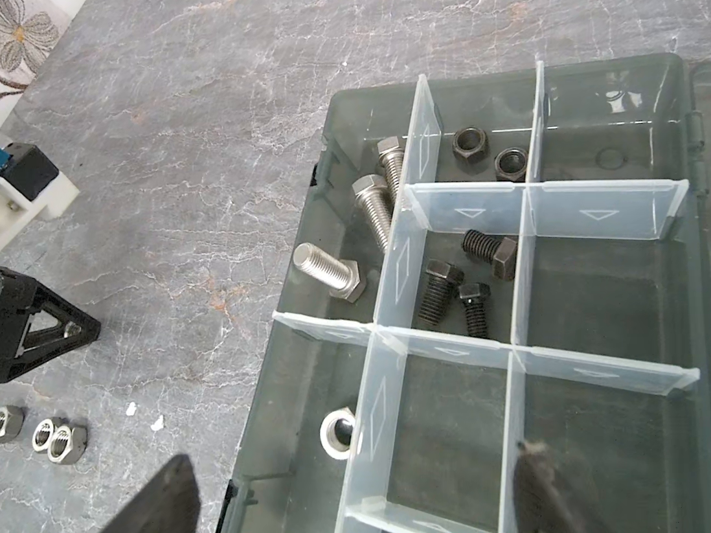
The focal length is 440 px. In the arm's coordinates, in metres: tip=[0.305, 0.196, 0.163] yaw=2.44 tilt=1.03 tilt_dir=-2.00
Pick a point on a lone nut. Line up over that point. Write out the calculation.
Lone nut: at (337, 436)
Where the gripper would land: (469, 494)
Offset right in the image ≈ -0.068 m
Offset up in the image ≈ 0.025 m
Image right, in the arm's axes = (cos(yaw), sin(yaw)) = (cos(2.44), sin(2.44)) = (-0.764, 0.645)
Image up, in the arm's axes = (-sin(yaw), cos(yaw)) = (-0.645, -0.764)
Move = offset right * image right + offset up * image up = -0.068 * (-0.764, 0.645) + 0.025 * (-0.645, -0.764) = (0.036, -0.063) m
Goal = tip + move = (0.305, 0.196) + (0.036, -0.063) = (0.341, 0.133) m
Length of the move = sqrt(0.036^2 + (-0.063)^2) = 0.073 m
Already lined up (within 0.02 m)? 0.073 >= 0.02, so no
